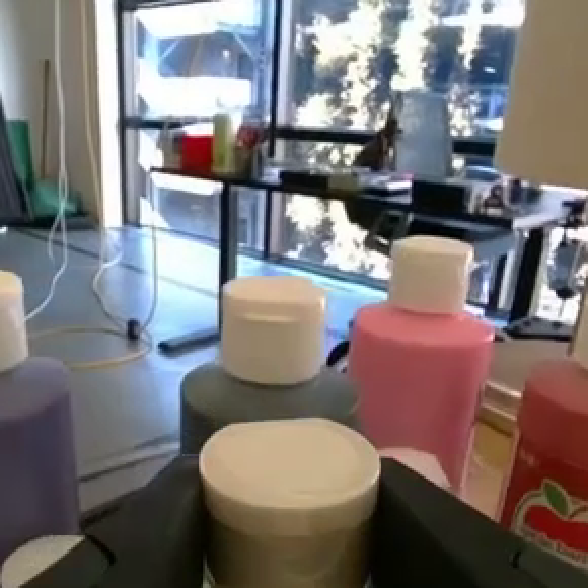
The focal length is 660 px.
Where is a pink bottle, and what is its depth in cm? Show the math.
Location: (420, 343)
Edge pixels: (352, 342), (487, 372)
Size in the image = √((487 − 352)² + (372 − 342)²) = 138 px
Real size ≈ 4.7 cm
Depth = focal length × real size / size in the image = 660 × 4.7 / 138 = 22.5 cm
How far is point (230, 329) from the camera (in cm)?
17.2
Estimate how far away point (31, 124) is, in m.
5.089
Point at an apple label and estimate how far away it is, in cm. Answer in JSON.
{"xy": [554, 520], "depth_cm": 18.6}
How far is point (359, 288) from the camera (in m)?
3.782
